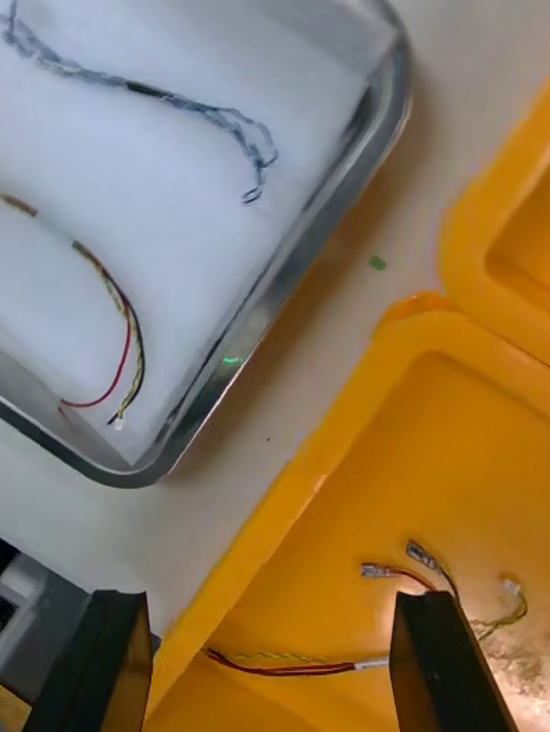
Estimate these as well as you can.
The depth of pixel (293, 609) exceeds that of pixel (103, 207) by 0.07 m.
When pixel (509, 624) and pixel (6, 32) are compared by camera distance, the farther is pixel (509, 624).
With pixel (463, 303) set to zero depth, pixel (296, 146) sits at 0.05 m.
distance from pixel (103, 207) to pixel (293, 609) is roughly 0.25 m
Pixel (264, 297) is at a depth of 0.24 m.
The distance separating pixel (296, 146) and pixel (463, 303) is roughly 0.10 m.
Straight-line distance, pixel (264, 297) to pixel (509, 624): 0.23 m.
